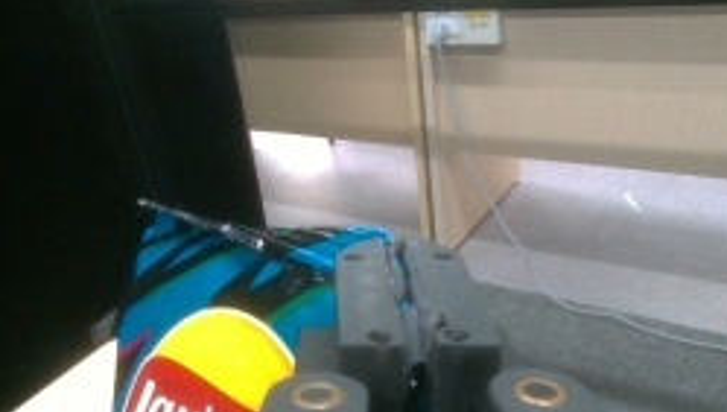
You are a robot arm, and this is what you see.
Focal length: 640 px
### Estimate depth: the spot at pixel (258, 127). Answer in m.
Roughly 1.85 meters.

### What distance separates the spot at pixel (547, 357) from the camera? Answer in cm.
About 136 centimeters.

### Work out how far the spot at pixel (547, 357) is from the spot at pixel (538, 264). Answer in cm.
I get 36 centimeters.

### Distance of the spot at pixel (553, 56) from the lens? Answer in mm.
I'd estimate 1342 millimeters.

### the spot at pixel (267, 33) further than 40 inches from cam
Yes.

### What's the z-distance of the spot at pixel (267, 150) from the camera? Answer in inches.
Roughly 103 inches.

